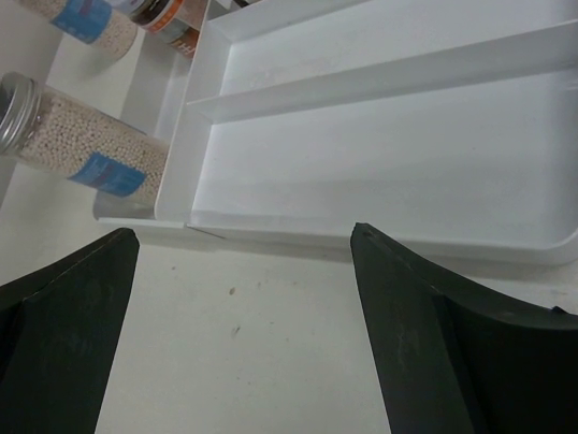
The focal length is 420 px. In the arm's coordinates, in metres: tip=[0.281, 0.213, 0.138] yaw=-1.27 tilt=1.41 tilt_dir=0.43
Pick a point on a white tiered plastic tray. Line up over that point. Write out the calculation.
White tiered plastic tray: pixel (402, 95)
Going straight down, the gripper lands at: (387, 292)
Error right in the picture ≈ 0.032 m
Error up in the picture ≈ 0.114 m
Picture right, in the arm's axes = (cos(yaw), sin(yaw)) = (cos(-1.27), sin(-1.27)) = (0.296, -0.955)
Picture up, in the arm's axes = (-sin(yaw), cos(yaw)) = (0.955, 0.296)
Move = error right × picture right + error up × picture up = 0.032 × (0.296, -0.955) + 0.114 × (0.955, 0.296) = (0.118, 0.003) m
Goal = tip + move = (0.281, 0.213) + (0.118, 0.003) = (0.399, 0.216) m
Length of the move = √(0.118² + 0.003²) = 0.118 m
Lined up before moving (within 0.02 m)? 0.118 ≥ 0.02, so no
